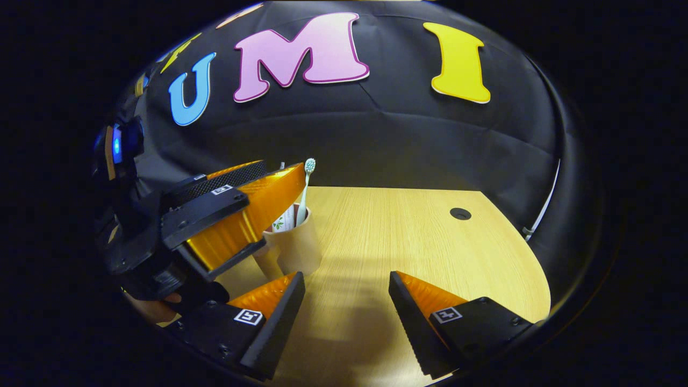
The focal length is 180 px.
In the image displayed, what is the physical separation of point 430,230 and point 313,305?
24.7 centimetres

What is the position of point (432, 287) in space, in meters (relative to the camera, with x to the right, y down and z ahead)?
(0.066, 0.076, 0.102)

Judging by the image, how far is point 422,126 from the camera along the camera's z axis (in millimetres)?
355

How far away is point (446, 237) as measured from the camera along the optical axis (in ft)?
0.878

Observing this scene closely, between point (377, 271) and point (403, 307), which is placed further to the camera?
point (377, 271)

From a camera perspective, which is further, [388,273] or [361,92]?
[361,92]

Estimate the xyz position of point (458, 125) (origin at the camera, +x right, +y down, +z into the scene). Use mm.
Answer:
(289, -210, 331)

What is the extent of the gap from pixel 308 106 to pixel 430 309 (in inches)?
17.99

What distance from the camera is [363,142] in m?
0.408

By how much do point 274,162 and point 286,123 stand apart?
14.8 cm

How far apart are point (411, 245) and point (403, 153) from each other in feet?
0.876

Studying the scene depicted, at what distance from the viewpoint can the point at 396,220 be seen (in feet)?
1.101

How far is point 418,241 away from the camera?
0.892 feet

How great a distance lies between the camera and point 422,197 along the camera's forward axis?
0.411m

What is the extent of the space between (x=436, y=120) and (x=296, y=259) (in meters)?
0.439

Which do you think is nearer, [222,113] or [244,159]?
[222,113]

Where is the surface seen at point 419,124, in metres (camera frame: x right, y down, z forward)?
(0.181, -0.201, 0.355)

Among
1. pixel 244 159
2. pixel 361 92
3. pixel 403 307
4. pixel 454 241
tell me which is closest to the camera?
pixel 403 307

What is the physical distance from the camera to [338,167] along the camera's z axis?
18.46 inches

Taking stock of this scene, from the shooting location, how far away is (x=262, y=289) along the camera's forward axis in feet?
0.341

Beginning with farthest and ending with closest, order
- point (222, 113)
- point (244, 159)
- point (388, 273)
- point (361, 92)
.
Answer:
1. point (244, 159)
2. point (222, 113)
3. point (361, 92)
4. point (388, 273)

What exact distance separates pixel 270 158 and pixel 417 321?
536mm

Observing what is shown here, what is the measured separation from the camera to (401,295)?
0.102m
